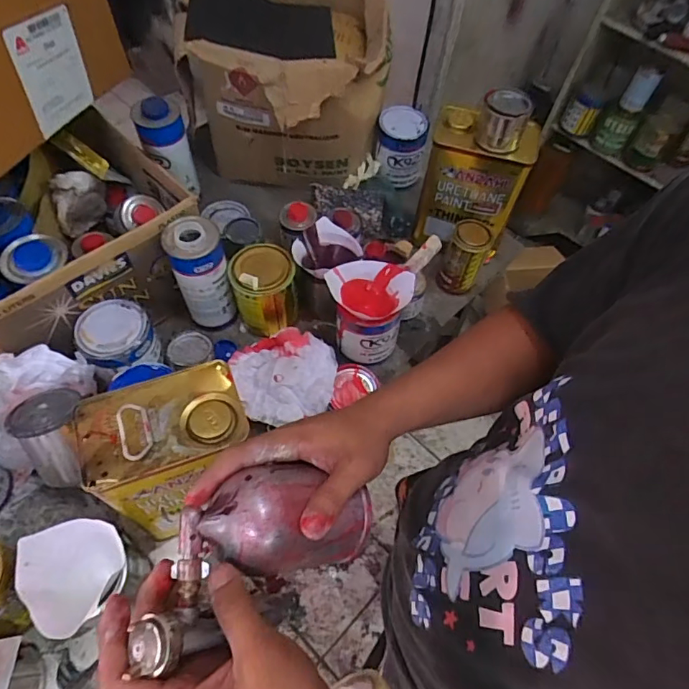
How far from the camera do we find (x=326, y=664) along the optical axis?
1227 millimetres

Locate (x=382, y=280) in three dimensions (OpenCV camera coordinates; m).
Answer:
(0.061, -0.102, 0.794)

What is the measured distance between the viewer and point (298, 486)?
341 mm

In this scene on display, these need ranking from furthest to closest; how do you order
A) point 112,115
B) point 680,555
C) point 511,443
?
point 112,115, point 511,443, point 680,555

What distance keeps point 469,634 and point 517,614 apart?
4.5cm

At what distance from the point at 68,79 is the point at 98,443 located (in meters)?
0.567

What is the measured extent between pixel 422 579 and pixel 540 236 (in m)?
1.964

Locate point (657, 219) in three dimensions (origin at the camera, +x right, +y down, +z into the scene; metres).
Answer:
(0.196, -0.078, 0.309)

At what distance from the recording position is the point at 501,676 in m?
0.290

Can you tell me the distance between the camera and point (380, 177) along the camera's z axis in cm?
106.0

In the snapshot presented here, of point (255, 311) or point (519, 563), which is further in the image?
point (255, 311)

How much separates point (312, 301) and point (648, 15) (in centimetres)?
134.1

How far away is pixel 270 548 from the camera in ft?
1.034

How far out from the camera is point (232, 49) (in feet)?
2.747

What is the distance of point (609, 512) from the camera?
0.253 metres

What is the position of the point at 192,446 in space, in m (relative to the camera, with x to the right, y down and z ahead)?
(-0.155, 0.105, 0.505)

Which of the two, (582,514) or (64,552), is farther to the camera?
(64,552)

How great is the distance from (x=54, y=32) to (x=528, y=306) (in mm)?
726

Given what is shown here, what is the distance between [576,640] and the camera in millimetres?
246

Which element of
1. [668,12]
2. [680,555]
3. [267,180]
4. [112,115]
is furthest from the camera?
[112,115]

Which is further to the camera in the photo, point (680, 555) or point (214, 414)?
point (214, 414)

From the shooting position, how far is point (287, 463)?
367 mm

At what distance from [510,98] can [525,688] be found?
0.776 meters
